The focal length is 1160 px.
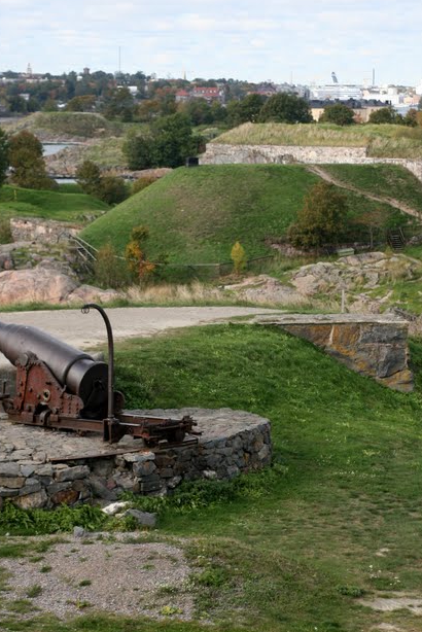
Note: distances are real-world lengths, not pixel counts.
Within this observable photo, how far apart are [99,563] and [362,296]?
31.6 m

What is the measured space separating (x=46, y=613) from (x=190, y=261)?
130 ft

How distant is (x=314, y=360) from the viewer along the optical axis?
712 inches

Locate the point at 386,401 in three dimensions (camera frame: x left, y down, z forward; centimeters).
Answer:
(-267, 131, 1766)

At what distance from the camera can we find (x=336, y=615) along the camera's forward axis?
8.92m

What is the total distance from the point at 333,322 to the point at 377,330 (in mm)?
746

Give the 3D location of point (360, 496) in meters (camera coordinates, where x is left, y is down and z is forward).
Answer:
(-1.63, 1.96, 12.62)

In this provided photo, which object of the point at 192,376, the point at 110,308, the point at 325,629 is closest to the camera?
the point at 325,629

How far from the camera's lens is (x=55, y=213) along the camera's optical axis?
185 ft

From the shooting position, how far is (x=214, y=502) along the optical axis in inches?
473

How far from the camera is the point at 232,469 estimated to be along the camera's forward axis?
41.4 feet

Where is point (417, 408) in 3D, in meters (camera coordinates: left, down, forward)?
(-3.17, 1.41, 17.81)

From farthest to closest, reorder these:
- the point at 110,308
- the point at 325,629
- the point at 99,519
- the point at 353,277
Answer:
the point at 353,277 → the point at 110,308 → the point at 99,519 → the point at 325,629

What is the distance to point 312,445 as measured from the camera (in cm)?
1441

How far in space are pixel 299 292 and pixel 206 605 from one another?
104 feet

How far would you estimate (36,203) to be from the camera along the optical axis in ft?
196

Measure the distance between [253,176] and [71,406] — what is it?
4573 cm

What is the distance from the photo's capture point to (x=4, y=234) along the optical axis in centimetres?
4467

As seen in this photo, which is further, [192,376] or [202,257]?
[202,257]

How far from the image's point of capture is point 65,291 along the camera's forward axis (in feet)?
94.7

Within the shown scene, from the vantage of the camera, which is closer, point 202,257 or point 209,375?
point 209,375

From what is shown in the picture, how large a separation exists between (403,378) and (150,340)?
4194 mm

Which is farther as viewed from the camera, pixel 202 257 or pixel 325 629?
pixel 202 257
